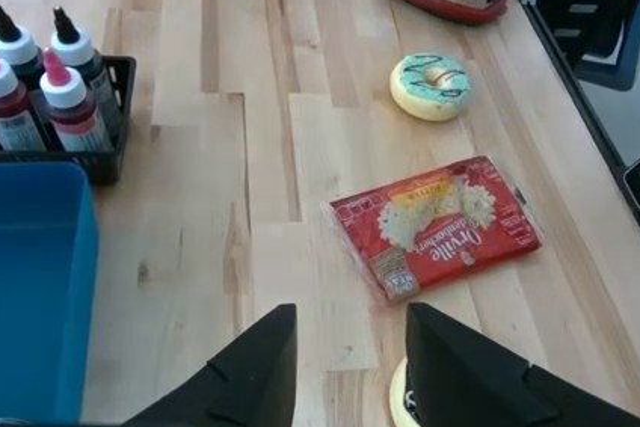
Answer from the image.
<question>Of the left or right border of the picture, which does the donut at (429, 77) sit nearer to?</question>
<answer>right</answer>
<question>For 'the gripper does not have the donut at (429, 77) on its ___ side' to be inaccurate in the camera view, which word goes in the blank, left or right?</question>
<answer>right</answer>
